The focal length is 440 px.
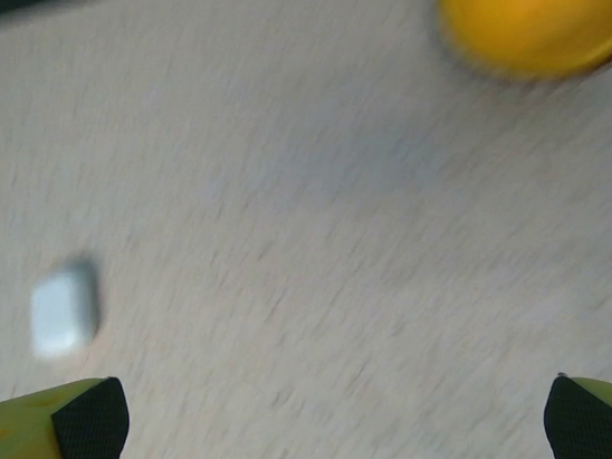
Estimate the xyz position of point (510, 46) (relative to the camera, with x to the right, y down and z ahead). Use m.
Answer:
(0.113, -0.101, 0.237)

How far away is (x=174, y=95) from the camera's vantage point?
0.366 metres

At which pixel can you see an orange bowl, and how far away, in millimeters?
[550, 11], 244 millimeters

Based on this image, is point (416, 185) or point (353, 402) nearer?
point (353, 402)

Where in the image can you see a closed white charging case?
(65, 306)

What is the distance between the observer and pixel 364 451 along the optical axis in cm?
24.2

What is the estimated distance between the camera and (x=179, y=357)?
0.956 ft

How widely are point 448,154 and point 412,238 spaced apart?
6.2 centimetres

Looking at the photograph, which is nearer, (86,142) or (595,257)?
(595,257)

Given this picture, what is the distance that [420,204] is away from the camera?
0.915 ft

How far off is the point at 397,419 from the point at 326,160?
173 mm

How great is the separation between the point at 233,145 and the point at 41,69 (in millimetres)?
229

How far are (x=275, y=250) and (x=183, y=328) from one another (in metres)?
0.081

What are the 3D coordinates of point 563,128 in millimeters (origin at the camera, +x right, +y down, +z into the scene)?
(163, -64, 269)

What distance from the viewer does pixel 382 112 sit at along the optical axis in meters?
0.308

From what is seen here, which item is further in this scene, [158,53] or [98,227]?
[158,53]

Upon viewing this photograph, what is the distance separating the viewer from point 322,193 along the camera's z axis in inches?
11.85

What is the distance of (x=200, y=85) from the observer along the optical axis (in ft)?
1.187

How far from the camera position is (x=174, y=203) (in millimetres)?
332
